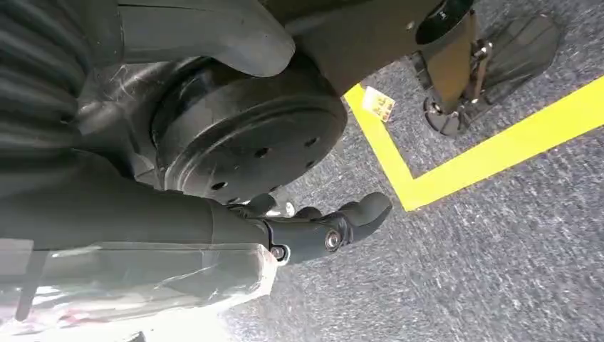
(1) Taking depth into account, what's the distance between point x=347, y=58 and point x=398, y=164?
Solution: 57.2cm.
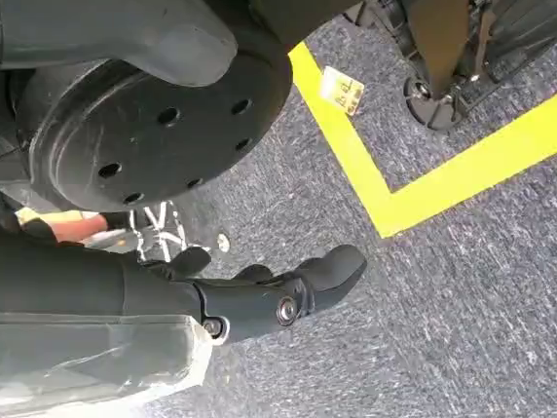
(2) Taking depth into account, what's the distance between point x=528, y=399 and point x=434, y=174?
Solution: 36.7cm.
